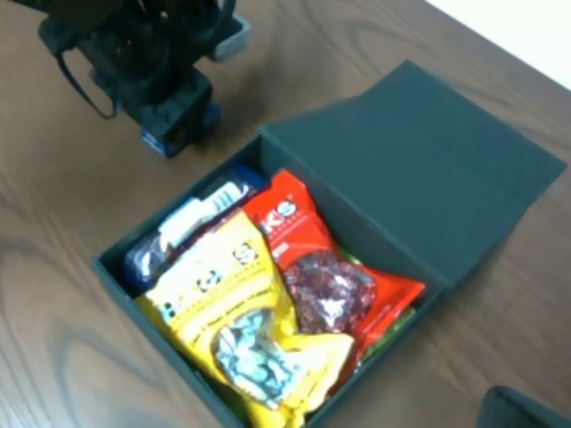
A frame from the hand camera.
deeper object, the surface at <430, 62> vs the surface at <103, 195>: surface at <430, 62>
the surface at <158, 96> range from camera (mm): 444
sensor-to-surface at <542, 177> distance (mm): 558
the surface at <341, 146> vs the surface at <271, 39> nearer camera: surface at <341, 146>
